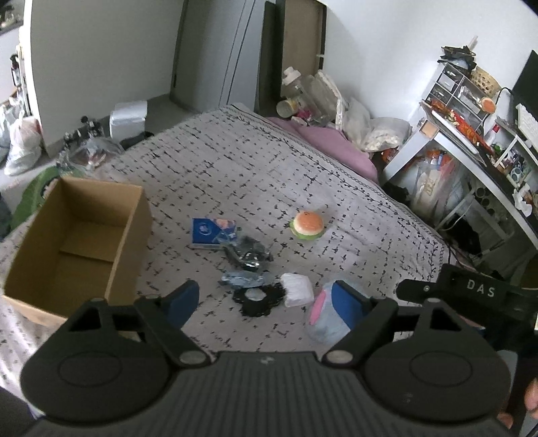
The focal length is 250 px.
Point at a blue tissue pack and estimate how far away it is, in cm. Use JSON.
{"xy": [210, 232], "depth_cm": 37.4}
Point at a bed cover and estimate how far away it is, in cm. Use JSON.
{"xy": [227, 163], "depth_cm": 50.7}
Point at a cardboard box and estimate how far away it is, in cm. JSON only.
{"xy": [83, 249], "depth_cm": 31.0}
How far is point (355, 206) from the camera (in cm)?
52.1
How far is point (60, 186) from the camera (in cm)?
27.9
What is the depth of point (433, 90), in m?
0.607
